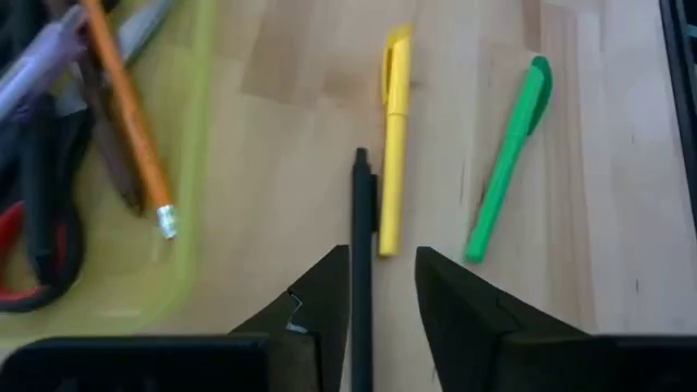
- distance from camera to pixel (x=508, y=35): 23.2 cm
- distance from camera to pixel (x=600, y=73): 23.8 cm
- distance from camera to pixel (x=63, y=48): 15.0 cm
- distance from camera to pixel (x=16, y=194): 14.7 cm
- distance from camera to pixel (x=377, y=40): 21.3 cm
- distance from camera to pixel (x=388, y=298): 16.9 cm
